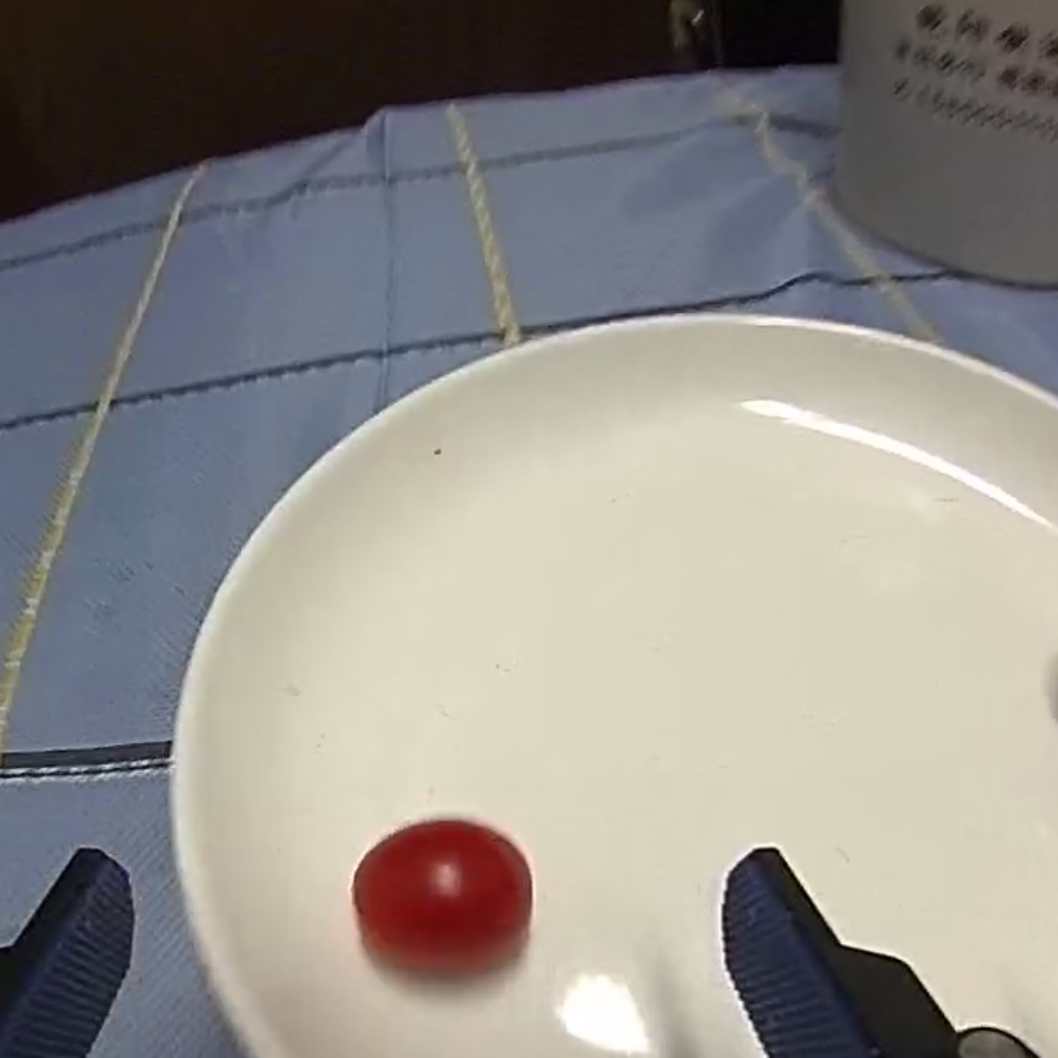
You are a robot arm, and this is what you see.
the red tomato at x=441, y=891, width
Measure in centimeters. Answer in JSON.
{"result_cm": 3.1}
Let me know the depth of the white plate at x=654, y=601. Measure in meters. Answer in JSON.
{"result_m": 0.227}
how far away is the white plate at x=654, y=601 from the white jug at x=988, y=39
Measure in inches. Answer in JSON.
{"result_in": 10.2}
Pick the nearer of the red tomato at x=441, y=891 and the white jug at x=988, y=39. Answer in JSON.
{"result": "red tomato"}
